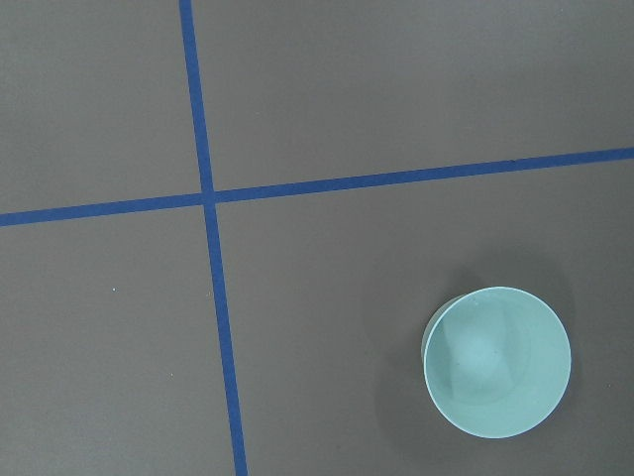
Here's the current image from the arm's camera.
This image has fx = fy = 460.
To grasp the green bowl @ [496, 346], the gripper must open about 11.8 cm.
